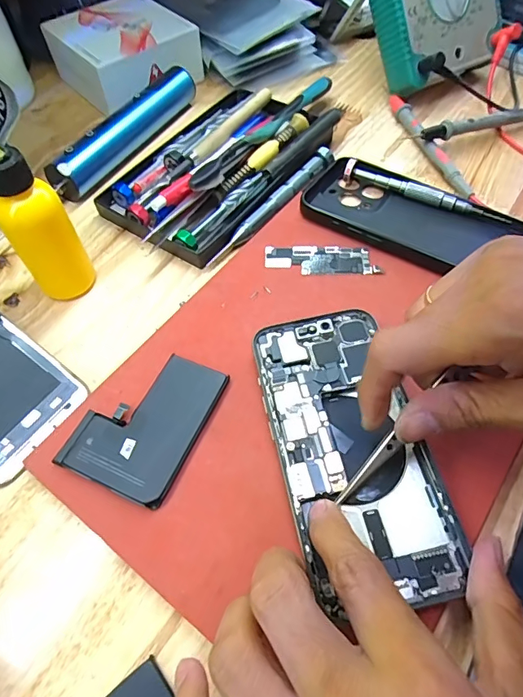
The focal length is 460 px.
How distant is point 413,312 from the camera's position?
0.22 m

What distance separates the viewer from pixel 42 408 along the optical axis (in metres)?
0.24

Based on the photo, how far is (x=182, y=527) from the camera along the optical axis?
20.9 centimetres

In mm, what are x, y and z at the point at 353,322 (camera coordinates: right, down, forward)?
(51, -15, 254)

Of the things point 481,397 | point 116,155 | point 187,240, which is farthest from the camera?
point 116,155

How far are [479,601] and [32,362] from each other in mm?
238

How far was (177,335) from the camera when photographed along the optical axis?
0.878 ft

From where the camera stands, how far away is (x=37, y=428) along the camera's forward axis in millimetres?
238

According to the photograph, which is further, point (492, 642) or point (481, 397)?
point (481, 397)

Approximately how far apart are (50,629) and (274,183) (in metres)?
0.29

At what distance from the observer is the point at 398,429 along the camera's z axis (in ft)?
0.65

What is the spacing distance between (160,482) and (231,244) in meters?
0.16

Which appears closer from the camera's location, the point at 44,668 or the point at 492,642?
the point at 492,642

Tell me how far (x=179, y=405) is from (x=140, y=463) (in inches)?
1.34

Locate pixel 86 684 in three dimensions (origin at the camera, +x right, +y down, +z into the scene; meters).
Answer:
(-0.070, 0.134, 0.183)

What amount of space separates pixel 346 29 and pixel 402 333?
0.41m

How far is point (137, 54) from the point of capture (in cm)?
37.6

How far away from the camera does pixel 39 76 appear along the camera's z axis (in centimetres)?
43.1

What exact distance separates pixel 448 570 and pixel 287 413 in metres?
0.10

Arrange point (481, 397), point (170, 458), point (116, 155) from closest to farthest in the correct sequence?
1. point (481, 397)
2. point (170, 458)
3. point (116, 155)

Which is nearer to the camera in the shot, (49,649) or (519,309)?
(519,309)

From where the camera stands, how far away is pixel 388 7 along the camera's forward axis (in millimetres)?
355

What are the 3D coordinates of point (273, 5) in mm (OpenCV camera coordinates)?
(11, -309, 412)
